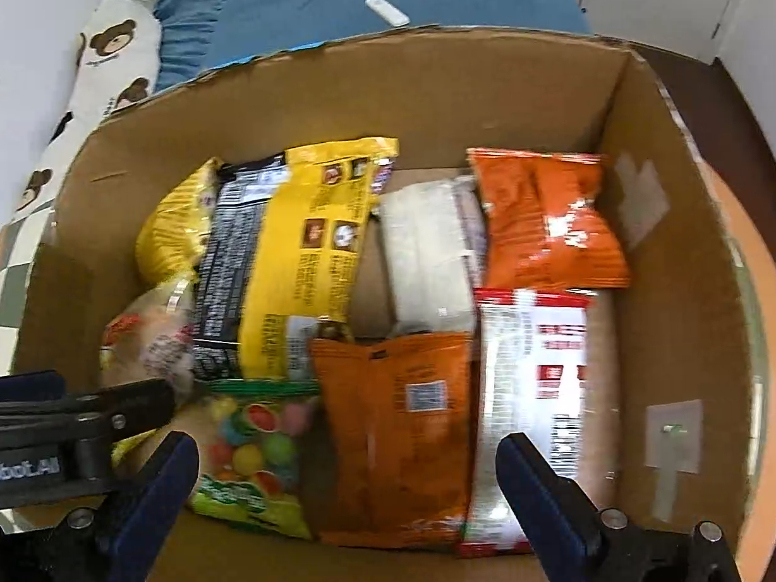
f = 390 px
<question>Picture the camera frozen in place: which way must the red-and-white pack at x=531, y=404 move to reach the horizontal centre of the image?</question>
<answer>Left.</answer>
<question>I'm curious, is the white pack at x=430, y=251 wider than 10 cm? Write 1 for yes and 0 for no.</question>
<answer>0</answer>
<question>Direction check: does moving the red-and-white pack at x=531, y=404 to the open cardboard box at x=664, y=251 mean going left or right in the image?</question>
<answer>Right.</answer>
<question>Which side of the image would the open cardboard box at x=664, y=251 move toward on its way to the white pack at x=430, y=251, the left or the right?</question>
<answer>Left.</answer>
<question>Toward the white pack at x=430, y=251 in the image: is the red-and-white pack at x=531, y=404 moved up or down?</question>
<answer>Up.</answer>
